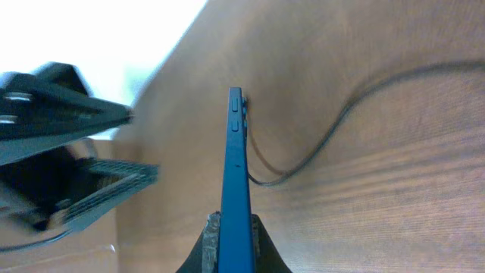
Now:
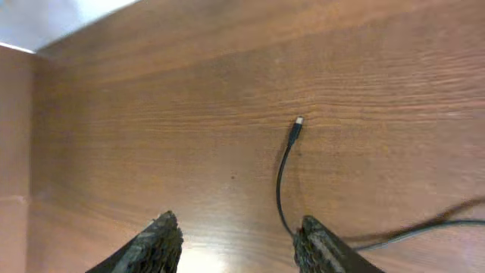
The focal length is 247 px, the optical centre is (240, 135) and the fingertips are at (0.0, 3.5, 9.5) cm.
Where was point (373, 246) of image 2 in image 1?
[305, 165]
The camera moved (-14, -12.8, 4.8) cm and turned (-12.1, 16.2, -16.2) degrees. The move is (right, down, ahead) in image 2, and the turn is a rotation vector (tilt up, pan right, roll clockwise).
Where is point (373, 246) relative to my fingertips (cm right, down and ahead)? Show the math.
Same point in image 1: (305, 165)
Lens distortion: small
Without the rotation = (305, 165) rotated by (12.1, -16.2, 16.2) degrees = (231, 120)
Parallax in x = 231 − 373 = -142 px
Pixels from centre = 231 − 240 = -9 px
Depth = (focal length × move right − pixels from centre × move ahead) / parallax = (247 × (-14) − (-9) × 4.8) / (-142) = (-3458 − (-43.2)) / (-142) = -3414.8 / (-142) = 24.0 cm
Right of the camera ≈ 13.1 cm
Down from the camera ≈ 11.0 cm
From the fingertips = (right, down, depth) − fingertips = (13.1, 11.0, 24.0) − (0.0, 3.5, 9.5) = (13.1, 7.5, 14.5) cm
Between the fingers? no
